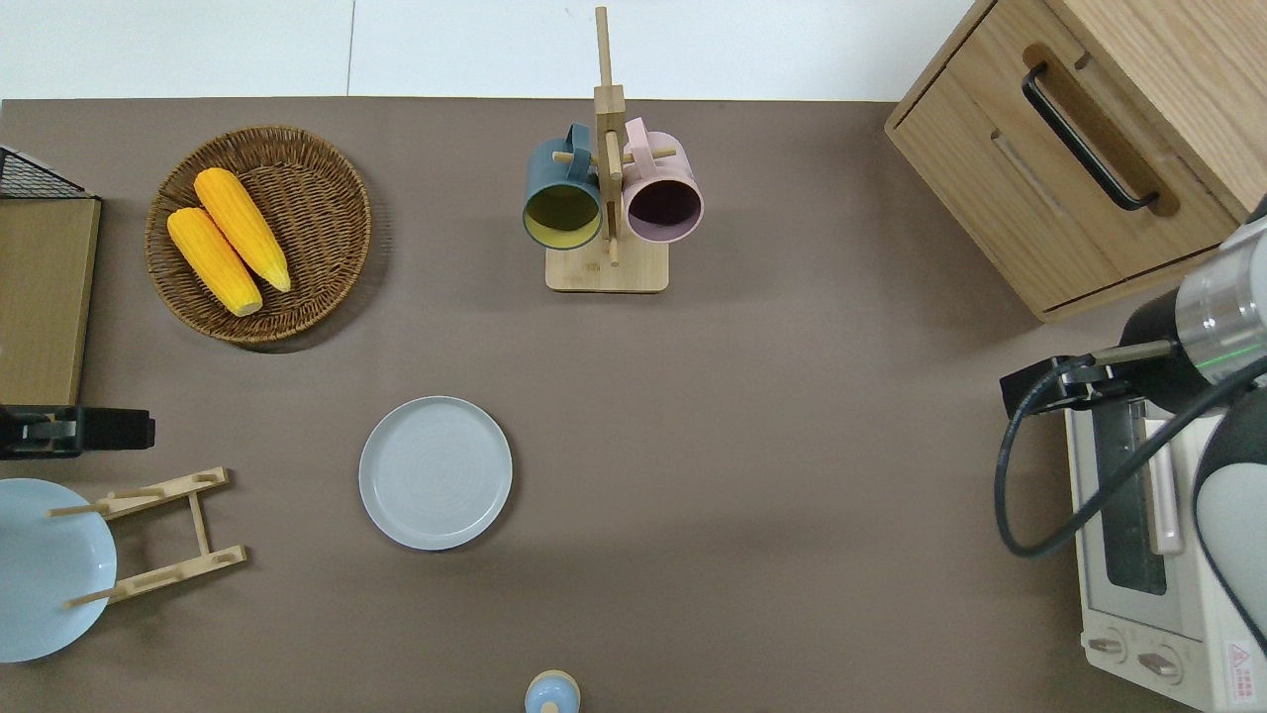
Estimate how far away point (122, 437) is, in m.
0.464
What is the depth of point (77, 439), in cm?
41.8
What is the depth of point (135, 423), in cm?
46.4
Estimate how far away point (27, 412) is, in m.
0.434
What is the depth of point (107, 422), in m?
0.440
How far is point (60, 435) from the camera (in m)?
0.417
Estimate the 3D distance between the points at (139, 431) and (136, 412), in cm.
1.3
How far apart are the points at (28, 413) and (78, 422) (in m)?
0.031
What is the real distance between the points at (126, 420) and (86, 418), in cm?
4.1
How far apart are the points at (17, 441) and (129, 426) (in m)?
0.060
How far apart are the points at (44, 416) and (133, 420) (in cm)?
4.8
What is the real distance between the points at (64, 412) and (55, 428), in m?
0.011
